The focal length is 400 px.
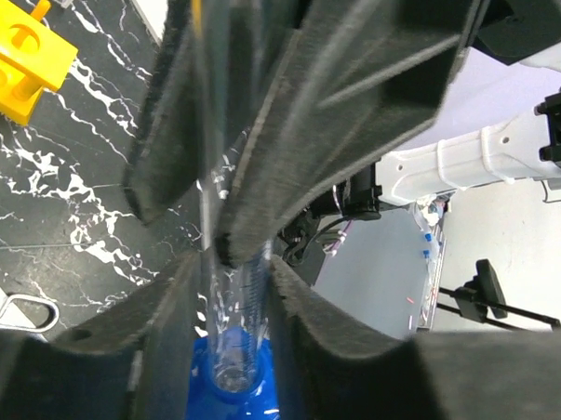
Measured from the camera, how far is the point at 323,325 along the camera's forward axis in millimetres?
80

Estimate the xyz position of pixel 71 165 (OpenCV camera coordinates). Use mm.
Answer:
(-201, -43, 366)

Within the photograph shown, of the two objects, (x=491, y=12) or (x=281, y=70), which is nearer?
(x=281, y=70)

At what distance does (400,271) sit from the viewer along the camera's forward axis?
0.898 meters

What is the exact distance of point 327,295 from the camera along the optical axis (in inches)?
26.49

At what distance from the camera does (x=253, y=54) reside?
0.077 meters

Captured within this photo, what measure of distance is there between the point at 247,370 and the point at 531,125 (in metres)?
0.420

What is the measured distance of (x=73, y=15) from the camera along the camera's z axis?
385mm

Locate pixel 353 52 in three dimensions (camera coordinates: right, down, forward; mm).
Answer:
(16, -34, 90)

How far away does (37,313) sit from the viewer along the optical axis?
0.327m

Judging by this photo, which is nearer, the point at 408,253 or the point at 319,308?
the point at 319,308

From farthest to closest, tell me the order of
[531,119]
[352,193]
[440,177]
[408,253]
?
[408,253] > [352,193] > [440,177] > [531,119]

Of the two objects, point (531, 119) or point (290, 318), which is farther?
point (531, 119)

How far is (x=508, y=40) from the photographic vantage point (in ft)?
0.664

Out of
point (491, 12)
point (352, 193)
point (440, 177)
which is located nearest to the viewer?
point (491, 12)

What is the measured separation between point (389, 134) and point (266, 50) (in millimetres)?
48

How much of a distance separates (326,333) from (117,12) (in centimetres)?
46.6

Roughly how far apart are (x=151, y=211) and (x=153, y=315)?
0.025 m

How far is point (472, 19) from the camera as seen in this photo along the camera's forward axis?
10.6 centimetres

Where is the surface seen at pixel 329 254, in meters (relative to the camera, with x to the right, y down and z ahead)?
(0.081, 0.074, 0.692)

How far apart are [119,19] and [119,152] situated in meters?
0.154

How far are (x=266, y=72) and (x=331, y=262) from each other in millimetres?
630

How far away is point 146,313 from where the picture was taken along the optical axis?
83mm
